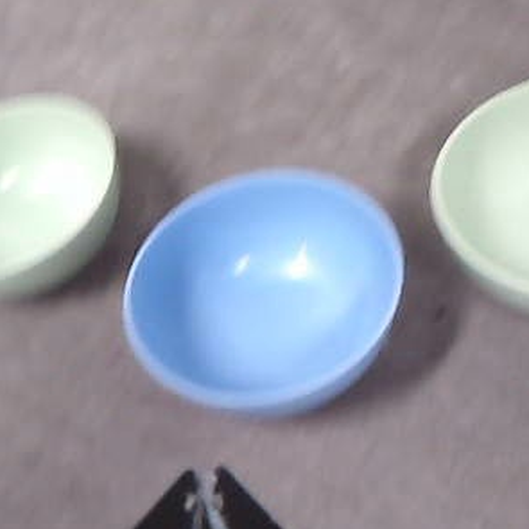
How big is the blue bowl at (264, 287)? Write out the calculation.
Real span ≈ 13.5 cm
Opposite edges: (131, 267), (394, 311)
Span in pixels = √((394 - 131)² + (311 - 267)²) = 267 px
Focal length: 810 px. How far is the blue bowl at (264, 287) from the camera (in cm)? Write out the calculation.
Depth = focal length × real span / span in pixels = 810 × 13.5 / 267 = 41.0 cm
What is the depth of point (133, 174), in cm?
52.6
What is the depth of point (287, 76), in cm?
53.4
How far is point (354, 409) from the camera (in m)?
0.402
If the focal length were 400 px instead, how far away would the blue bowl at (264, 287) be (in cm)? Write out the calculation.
Depth = focal length × real span / span in pixels = 400 × 13.5 / 267 = 20.2 cm
